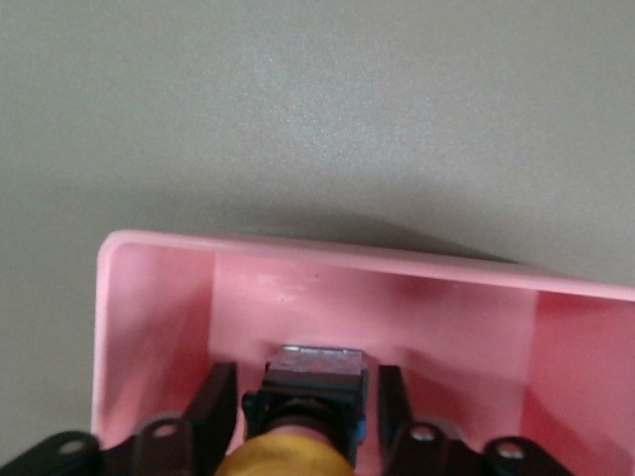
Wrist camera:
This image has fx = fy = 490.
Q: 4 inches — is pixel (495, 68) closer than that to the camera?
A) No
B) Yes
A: A
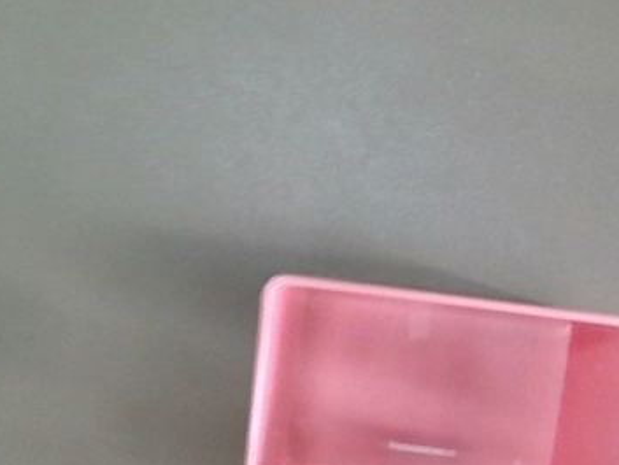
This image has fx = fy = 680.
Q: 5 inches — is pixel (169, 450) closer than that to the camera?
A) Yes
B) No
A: B
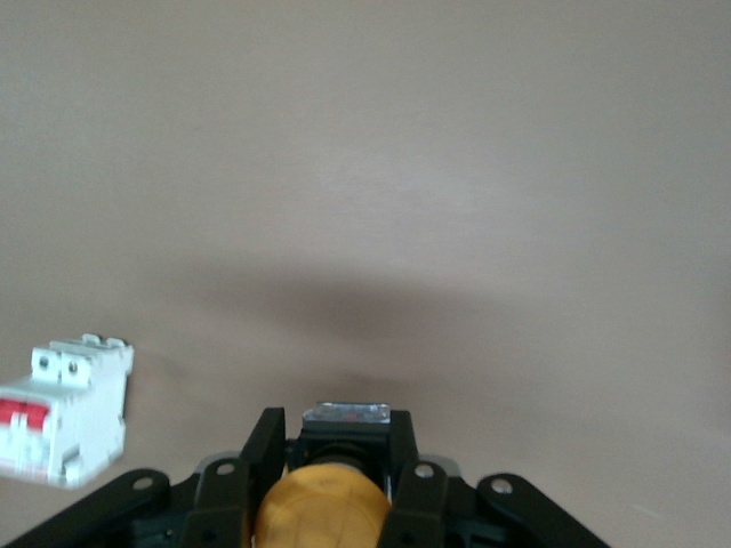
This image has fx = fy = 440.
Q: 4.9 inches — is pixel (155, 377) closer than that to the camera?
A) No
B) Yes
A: A
